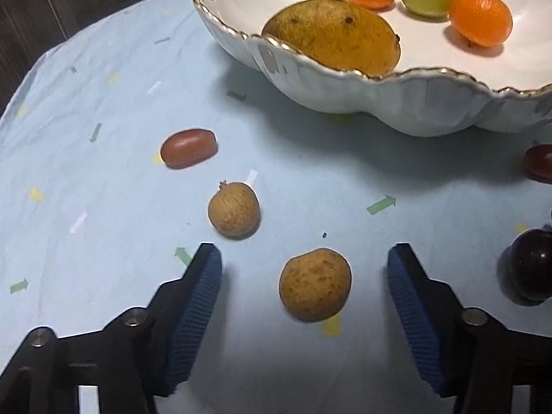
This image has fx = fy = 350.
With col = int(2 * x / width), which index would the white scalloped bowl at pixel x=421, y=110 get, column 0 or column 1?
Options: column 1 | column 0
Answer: column 1
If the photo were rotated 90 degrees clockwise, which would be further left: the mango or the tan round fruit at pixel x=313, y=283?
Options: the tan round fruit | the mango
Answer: the tan round fruit
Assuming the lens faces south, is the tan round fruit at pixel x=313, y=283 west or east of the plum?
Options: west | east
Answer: east
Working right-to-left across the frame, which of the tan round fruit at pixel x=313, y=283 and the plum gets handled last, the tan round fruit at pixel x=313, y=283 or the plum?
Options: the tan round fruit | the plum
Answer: the tan round fruit
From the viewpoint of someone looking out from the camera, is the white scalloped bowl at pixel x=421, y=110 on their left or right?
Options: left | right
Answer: right
